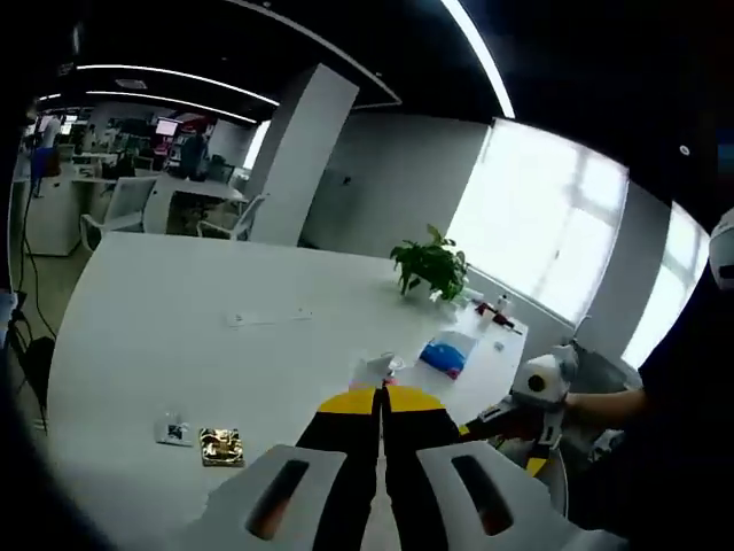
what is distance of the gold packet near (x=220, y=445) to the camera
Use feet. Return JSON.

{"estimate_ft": 0.8}

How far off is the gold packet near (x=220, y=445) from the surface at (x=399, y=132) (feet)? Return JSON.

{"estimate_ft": 12.0}

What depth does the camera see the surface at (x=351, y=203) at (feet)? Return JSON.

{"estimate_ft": 11.4}

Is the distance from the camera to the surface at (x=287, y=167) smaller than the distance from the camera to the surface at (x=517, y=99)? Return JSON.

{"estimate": false}

